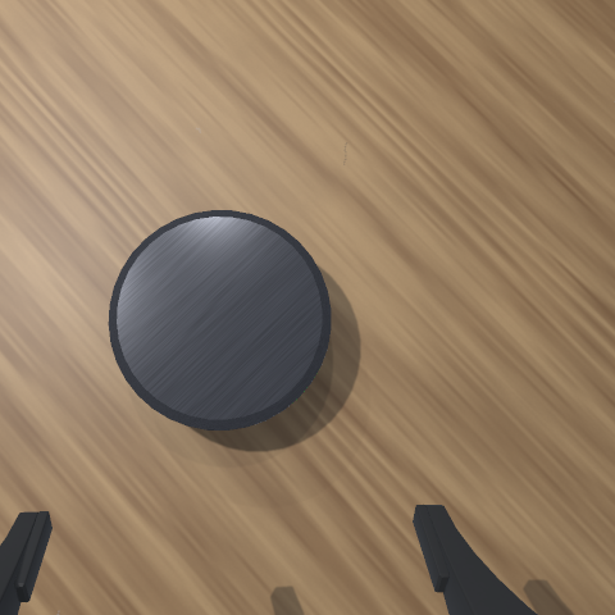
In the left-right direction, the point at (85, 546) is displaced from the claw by 6 centimetres left.
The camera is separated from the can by 23 centimetres.
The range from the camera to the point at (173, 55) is 28 centimetres.
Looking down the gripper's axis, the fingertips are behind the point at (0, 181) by 17 centimetres.
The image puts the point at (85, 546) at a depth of 25 centimetres.
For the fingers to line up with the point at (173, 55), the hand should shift 3 centimetres left.
